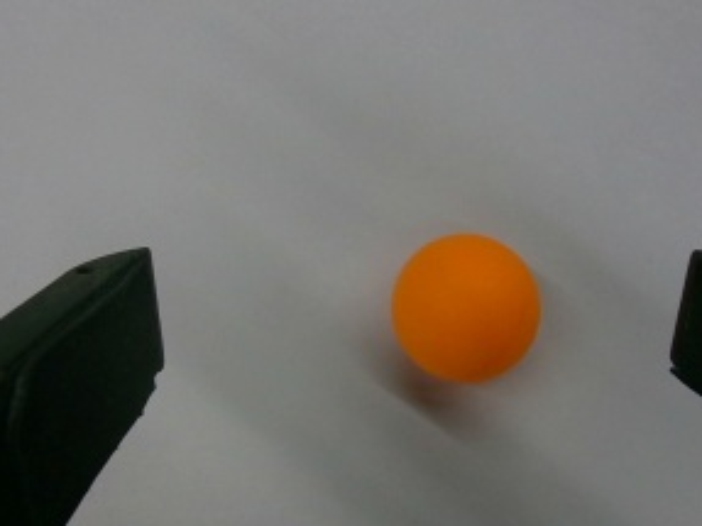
(1) I need the width of the ball. Report lengths in m.
Solution: 0.040 m.
(2) What distance separates the ball from the camera? Report lengths in m.
Solution: 0.128 m.
